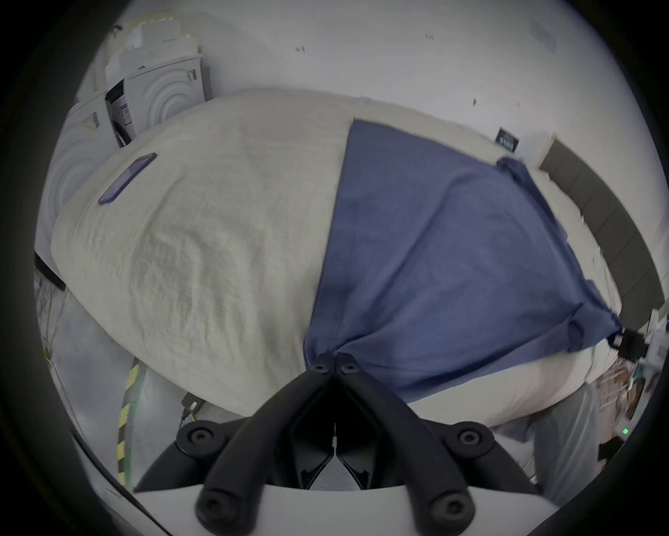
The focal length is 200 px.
Point <410, 128> appears at a camera distance of 418 millimeters.
The z-distance from the camera to point <285, 220> is 187 millimeters.
Point <401, 389> appears at a camera distance of 124 millimeters.
The distance of point <410, 128> from point <401, 389> is about 569 millimeters.
In the real scene, point <295, 141> and point <456, 286> are separated by 323 millimeters, point to point.
The scene depth at point <201, 295> is 137 millimeters.
